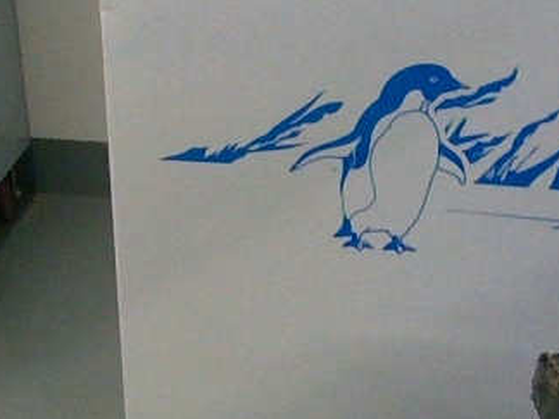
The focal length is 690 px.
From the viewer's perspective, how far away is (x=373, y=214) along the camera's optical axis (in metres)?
0.393

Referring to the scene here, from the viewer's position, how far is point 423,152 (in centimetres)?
37.4

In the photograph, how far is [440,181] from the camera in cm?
38.1

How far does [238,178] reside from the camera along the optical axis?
15.24 inches

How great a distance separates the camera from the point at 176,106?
14.52 inches

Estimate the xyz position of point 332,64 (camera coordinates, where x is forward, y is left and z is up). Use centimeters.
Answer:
(35.3, -2.6, 7.3)

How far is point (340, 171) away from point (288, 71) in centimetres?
6.3

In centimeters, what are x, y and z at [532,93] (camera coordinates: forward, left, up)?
(35.6, -12.3, 5.7)

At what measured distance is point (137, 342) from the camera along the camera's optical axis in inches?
18.12

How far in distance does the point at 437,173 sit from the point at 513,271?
3.04 inches

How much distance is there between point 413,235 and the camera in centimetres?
39.8

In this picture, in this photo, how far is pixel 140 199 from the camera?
0.399 meters

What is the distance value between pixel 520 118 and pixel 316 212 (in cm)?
11.5

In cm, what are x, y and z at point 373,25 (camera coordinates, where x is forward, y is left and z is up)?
(34.3, -4.5, 8.9)

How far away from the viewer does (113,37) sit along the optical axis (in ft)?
1.153

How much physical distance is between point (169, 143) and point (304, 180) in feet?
0.253

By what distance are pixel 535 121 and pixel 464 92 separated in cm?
3.9

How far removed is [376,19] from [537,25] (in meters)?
0.074
